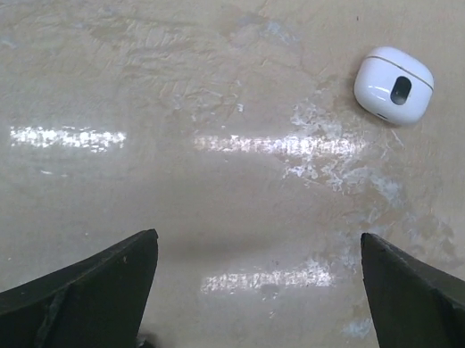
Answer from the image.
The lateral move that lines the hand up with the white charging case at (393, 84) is 84 millimeters to the right.
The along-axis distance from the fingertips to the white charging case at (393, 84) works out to 116 millimeters.
